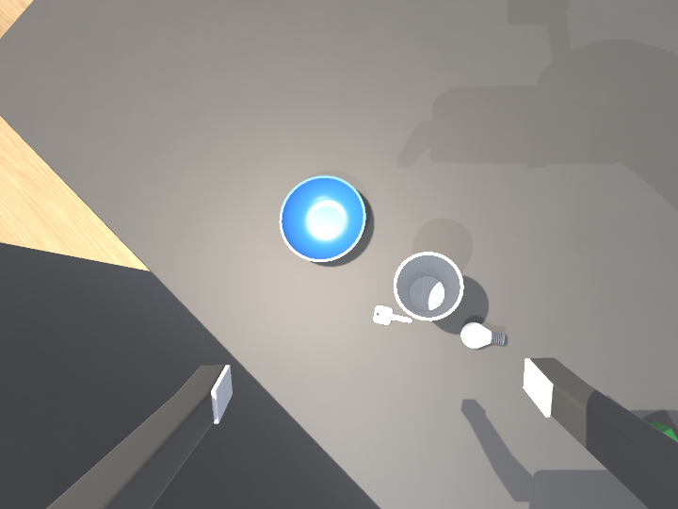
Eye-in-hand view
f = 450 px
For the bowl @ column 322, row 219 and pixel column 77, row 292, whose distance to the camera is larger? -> pixel column 77, row 292
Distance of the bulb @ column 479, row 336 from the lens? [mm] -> 484 mm
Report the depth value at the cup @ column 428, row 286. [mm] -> 525 mm
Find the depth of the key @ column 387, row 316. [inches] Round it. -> 21 in
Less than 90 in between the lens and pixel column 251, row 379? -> yes
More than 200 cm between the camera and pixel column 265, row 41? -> no
